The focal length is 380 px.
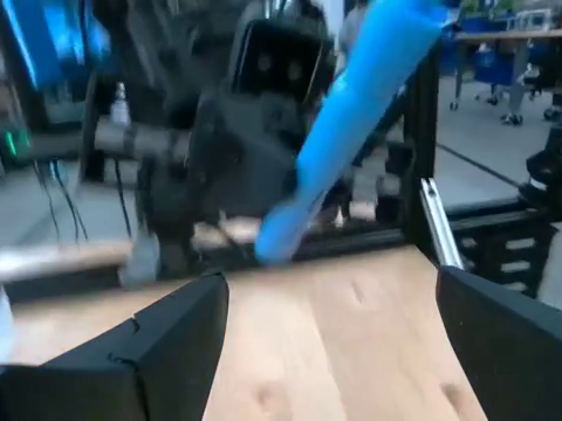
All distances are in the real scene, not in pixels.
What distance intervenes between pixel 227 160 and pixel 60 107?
862mm

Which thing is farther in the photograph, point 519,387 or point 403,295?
point 403,295

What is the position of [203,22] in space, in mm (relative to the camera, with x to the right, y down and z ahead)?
(-53, -128, 260)

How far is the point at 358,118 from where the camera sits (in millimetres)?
112

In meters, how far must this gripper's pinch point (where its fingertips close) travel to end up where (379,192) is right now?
0.142

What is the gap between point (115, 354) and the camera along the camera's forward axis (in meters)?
0.061

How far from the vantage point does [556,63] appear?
11.813ft

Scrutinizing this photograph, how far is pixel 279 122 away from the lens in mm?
208

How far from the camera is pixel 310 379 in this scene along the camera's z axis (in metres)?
0.370

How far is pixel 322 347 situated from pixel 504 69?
4.647m

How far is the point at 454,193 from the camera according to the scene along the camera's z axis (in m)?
2.714

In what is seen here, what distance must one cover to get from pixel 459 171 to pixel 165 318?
3.381 m

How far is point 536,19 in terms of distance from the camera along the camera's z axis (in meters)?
3.547

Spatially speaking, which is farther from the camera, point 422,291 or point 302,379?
point 422,291

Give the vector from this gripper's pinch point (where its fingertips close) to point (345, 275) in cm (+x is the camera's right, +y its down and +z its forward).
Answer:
(7.7, 7.1, 41.6)

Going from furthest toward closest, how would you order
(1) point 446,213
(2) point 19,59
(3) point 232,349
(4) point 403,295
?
(2) point 19,59 > (1) point 446,213 > (4) point 403,295 > (3) point 232,349

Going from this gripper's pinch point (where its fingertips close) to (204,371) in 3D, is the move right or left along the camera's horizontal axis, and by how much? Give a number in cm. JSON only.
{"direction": "left", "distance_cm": 3.2}

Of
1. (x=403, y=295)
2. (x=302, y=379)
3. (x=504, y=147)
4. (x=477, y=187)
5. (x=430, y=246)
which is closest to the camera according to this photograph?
(x=302, y=379)

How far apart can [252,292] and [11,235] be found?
299.9 cm

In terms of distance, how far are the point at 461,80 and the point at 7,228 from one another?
16.655 feet

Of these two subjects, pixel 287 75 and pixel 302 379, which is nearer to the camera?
pixel 287 75

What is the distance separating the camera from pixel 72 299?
540mm

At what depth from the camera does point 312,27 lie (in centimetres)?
21.4

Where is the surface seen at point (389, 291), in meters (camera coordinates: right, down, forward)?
(0.140, 0.105, 0.482)

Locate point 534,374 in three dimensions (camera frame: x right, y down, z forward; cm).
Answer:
(4.7, 3.0, 6.7)

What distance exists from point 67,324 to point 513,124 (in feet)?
15.819

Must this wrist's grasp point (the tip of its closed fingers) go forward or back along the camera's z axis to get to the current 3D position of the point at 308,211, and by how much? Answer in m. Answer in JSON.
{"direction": "forward", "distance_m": 0.037}
